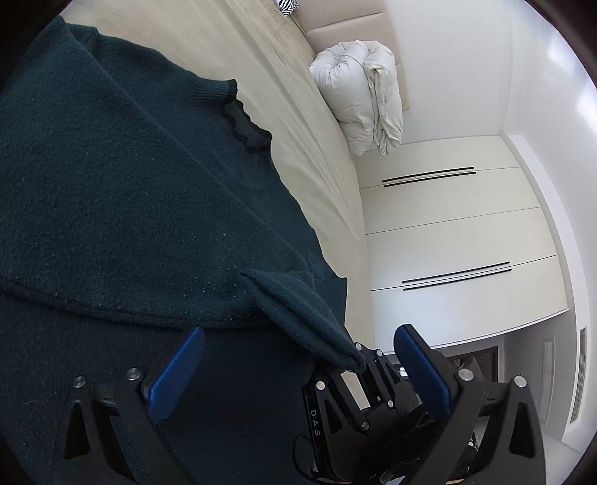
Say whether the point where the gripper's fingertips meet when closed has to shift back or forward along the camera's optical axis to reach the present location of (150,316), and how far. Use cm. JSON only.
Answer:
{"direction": "back", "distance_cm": 3.4}

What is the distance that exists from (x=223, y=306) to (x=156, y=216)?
0.076 m

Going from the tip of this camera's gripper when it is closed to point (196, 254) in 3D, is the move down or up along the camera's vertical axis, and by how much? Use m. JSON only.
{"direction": "up", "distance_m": 0.036}

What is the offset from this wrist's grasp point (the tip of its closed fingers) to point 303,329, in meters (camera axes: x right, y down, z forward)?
(0.004, 0.018, 0.027)

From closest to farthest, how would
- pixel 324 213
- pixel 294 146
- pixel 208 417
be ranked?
pixel 208 417
pixel 294 146
pixel 324 213

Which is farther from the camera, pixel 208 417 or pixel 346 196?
pixel 346 196

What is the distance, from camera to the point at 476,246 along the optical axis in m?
1.357

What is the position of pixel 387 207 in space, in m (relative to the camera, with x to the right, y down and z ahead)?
(0.762, -0.412, 1.807)

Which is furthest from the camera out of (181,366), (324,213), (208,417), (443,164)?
(443,164)

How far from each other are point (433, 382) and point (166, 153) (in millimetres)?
187

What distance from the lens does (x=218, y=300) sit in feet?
0.487

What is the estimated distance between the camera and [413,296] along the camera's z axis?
1497mm

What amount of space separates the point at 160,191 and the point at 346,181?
79.5 cm

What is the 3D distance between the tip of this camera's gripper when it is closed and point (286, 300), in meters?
0.028

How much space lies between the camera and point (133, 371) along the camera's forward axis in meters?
0.062

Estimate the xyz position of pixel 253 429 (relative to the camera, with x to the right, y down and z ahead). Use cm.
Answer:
(-3.7, 14.2, 14.4)

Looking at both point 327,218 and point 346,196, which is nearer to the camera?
point 327,218

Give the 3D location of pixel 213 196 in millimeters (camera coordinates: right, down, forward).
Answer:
(-64, -45, 160)

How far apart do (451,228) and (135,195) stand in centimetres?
191.4

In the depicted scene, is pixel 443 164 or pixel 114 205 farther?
pixel 443 164

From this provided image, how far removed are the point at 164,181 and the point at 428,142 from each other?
95.50 inches

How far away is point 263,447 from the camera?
0.146 m

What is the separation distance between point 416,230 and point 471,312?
77.6 cm

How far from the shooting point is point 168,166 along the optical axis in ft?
0.393

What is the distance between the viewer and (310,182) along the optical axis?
0.423 meters

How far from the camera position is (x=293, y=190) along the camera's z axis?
33.5 cm

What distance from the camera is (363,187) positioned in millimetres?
1974
